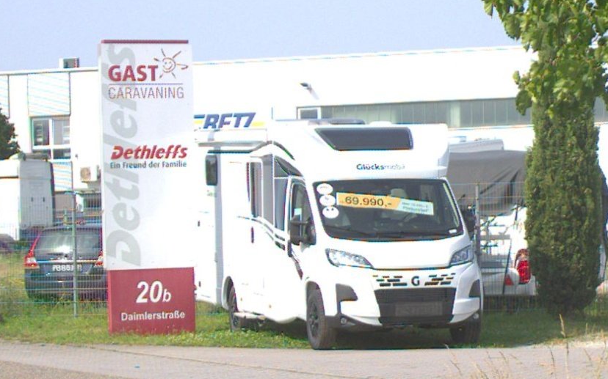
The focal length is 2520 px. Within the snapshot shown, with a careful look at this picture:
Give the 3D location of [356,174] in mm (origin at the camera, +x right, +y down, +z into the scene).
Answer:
(642, -188, 30852)

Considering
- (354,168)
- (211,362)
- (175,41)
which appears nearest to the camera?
(211,362)

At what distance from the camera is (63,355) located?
100 feet

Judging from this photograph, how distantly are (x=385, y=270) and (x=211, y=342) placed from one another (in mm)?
3235

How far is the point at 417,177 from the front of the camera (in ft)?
102

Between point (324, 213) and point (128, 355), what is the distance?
2.94 meters

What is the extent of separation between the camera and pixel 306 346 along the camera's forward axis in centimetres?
3087

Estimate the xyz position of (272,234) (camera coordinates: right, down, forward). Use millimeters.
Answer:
(-405, 591, 32862)

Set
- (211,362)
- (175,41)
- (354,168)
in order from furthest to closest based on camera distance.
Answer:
(175,41), (354,168), (211,362)

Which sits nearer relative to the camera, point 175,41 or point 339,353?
point 339,353

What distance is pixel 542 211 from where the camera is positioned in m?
36.9

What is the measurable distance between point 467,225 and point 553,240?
4.47 m

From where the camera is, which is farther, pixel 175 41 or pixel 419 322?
pixel 175 41

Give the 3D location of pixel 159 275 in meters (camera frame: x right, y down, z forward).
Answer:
(-1.94, 1.14, 33.77)

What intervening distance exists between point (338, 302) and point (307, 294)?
127cm

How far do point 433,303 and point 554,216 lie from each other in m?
5.48

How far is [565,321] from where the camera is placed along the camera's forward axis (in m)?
34.2

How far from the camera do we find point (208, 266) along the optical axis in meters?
34.1

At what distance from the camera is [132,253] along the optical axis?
33665 mm

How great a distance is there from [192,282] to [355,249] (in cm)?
455

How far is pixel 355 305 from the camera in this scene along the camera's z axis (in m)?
29.7

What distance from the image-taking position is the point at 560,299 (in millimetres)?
35578
